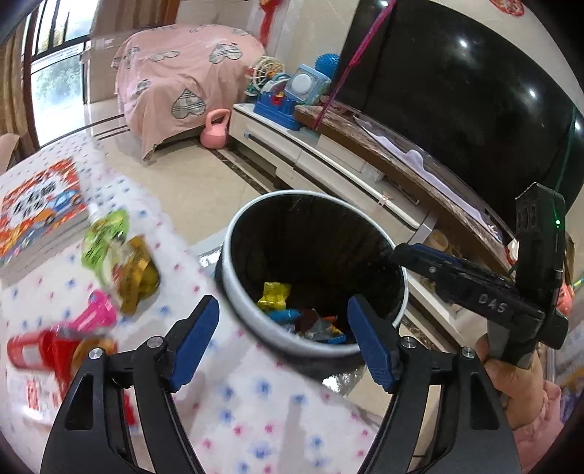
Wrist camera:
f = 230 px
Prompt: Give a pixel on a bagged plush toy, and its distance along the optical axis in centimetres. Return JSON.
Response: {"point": null, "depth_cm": null}

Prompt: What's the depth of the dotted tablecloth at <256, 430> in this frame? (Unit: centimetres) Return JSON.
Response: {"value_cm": 12.5}

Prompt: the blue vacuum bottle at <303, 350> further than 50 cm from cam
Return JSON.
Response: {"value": null}

